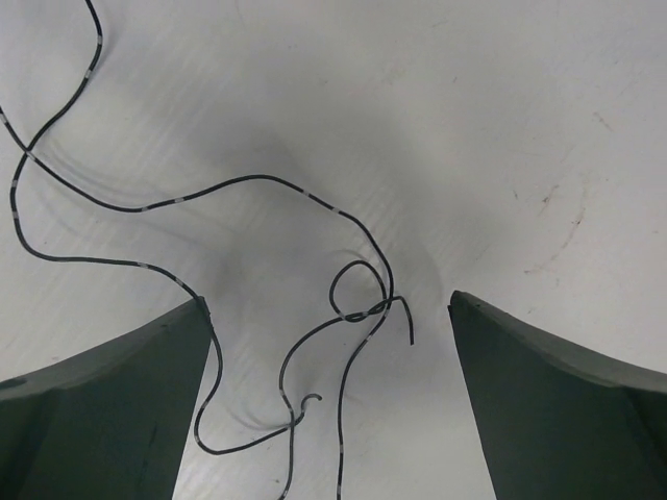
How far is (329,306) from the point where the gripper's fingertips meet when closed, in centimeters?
1.4

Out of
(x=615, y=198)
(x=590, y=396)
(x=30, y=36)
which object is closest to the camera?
(x=590, y=396)

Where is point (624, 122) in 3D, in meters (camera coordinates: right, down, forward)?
(0.114, -0.053, 0.159)

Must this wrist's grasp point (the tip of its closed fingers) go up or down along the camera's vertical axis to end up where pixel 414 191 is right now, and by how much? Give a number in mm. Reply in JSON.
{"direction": "up", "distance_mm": 43}

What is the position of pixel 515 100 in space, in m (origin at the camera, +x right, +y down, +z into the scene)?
(0.069, -0.059, 0.154)

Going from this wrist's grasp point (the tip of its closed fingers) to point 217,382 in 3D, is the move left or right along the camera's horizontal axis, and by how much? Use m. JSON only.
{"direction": "left", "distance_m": 0.046}

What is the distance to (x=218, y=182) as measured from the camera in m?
0.151

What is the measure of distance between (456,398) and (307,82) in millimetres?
142

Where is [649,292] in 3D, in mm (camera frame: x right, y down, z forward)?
(135, 16, 172)

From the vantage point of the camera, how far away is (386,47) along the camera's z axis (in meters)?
0.147

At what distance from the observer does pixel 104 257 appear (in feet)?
0.502

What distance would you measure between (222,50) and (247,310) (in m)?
0.097

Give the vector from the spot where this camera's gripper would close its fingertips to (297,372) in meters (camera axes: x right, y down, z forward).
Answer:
(-0.014, 0.030, 0.018)

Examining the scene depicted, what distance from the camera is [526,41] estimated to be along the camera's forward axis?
0.151 metres

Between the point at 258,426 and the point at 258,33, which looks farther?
the point at 258,426

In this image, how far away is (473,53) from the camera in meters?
0.150

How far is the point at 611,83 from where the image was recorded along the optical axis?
15.6 cm

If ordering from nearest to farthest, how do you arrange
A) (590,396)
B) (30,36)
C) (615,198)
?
1. (590,396)
2. (30,36)
3. (615,198)

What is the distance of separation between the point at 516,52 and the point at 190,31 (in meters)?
0.119

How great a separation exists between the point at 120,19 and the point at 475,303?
0.508 feet

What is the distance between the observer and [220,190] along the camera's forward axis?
15.2 cm

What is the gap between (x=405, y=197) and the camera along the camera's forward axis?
158mm

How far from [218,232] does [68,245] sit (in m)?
0.056

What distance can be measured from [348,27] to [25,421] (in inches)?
5.74

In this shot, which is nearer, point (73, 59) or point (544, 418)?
point (544, 418)

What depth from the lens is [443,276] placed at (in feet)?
0.540

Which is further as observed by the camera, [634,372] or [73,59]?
[73,59]
